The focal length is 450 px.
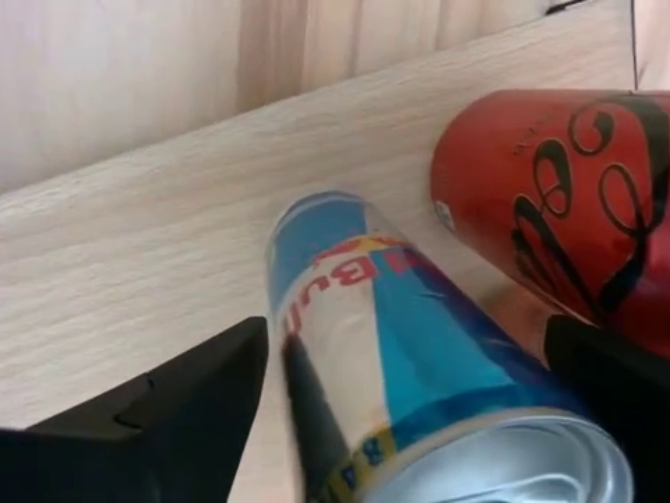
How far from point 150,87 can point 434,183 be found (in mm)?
127

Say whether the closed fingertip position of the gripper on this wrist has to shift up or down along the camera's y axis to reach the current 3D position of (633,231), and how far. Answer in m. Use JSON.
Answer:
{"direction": "up", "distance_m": 0.023}

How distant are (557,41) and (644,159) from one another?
0.369ft

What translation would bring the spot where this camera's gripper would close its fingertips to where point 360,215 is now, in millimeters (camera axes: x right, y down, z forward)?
(-11, -31, 37)

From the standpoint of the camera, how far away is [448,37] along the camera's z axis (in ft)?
0.697

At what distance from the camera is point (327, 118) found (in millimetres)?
169

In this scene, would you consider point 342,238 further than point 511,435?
Yes

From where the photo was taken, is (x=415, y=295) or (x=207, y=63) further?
(x=207, y=63)

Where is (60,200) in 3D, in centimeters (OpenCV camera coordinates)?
(-9.5, -1.8, 16.4)

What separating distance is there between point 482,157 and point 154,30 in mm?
144

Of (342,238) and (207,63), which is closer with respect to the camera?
(342,238)

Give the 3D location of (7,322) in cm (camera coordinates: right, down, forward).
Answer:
(-12.0, 2.6, 17.4)

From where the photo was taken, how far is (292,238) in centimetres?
14.0

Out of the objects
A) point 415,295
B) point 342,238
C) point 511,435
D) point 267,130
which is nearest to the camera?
point 511,435

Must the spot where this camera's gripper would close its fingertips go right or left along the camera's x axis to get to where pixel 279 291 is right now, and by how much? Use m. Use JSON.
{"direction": "left", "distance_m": 0.034}

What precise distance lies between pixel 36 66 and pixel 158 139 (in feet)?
0.166

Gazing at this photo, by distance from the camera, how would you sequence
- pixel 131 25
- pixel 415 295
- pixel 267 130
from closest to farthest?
pixel 415 295
pixel 267 130
pixel 131 25

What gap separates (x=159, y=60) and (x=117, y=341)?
4.59 inches

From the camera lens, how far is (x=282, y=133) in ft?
0.553

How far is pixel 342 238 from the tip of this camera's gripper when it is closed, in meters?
0.032

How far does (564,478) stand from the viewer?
6.7 cm

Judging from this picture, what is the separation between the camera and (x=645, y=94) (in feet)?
0.353

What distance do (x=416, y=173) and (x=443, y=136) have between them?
18 mm

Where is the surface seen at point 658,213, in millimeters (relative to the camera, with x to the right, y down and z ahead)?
(62, -7, 82)

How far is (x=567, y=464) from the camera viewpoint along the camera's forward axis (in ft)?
0.217

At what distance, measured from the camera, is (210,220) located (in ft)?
0.571

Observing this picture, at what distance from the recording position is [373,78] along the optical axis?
0.553 ft
